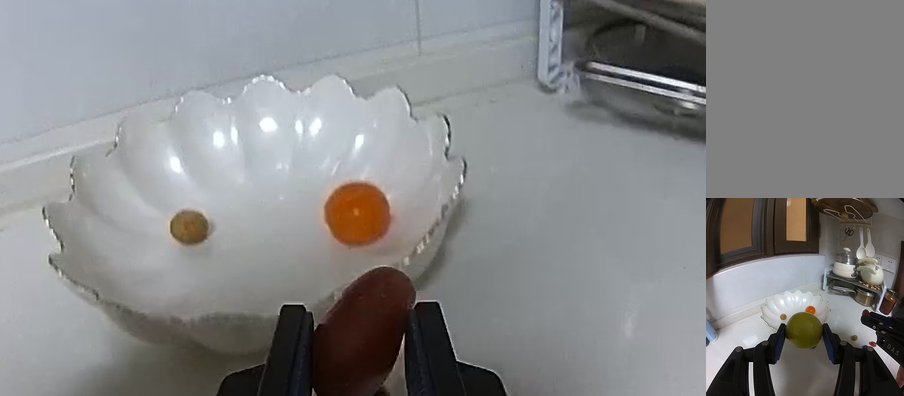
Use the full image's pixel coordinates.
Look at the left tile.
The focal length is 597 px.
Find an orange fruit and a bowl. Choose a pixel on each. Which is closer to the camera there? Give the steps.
Orange fruit: pixel (355, 211), depth ≈ 39.3 cm
Bowl: pixel (119, 173), depth ≈ 44.1 cm
Compare the depths: 39.3 < 44.1
Closer: orange fruit
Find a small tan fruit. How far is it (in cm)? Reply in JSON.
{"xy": [189, 224], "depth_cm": 41.2}
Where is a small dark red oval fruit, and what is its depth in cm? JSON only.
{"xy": [362, 332], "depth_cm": 11.3}
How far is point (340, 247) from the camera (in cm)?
40.8
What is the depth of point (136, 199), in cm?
44.6
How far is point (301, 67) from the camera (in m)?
0.555
